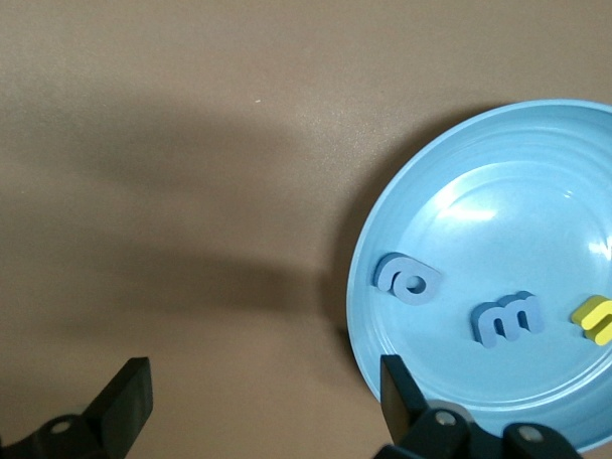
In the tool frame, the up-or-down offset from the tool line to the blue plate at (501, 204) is 6.2 centimetres up.
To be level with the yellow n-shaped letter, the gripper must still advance 5.2 centimetres.
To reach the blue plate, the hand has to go right.
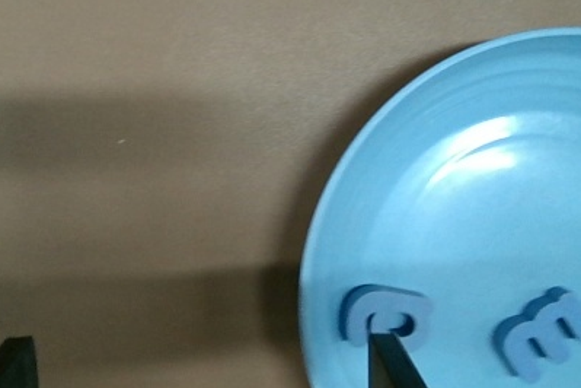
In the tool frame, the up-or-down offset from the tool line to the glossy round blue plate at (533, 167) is 4.1 centimetres up.
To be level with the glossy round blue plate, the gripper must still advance 6.1 centimetres.
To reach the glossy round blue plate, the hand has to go right.
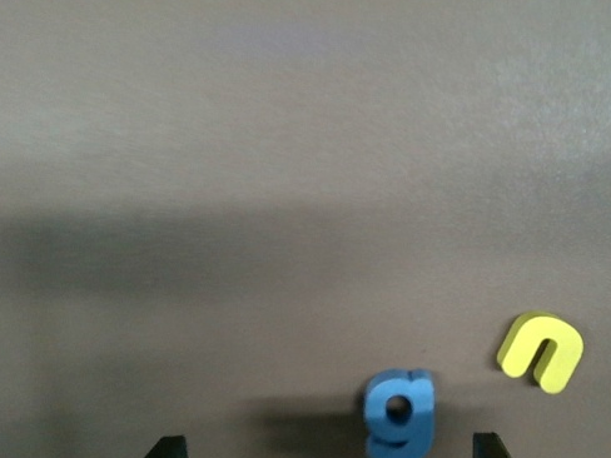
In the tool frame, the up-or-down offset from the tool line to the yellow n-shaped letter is 4.0 centimetres up.
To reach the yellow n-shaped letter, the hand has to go right.
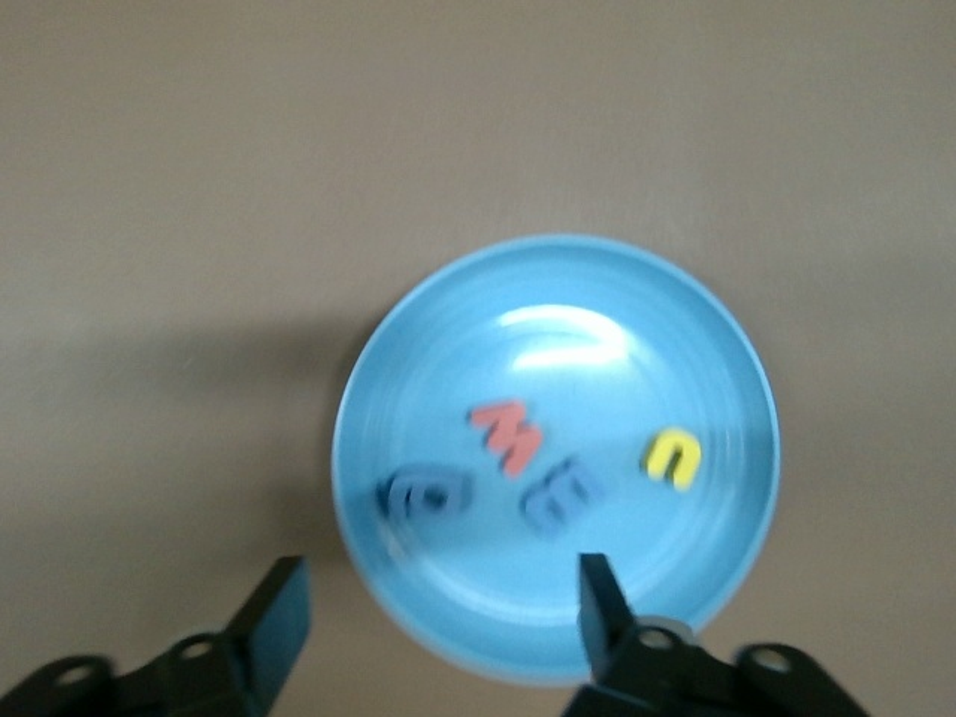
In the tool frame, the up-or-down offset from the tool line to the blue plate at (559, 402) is 2.8 centimetres up.
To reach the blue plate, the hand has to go right.
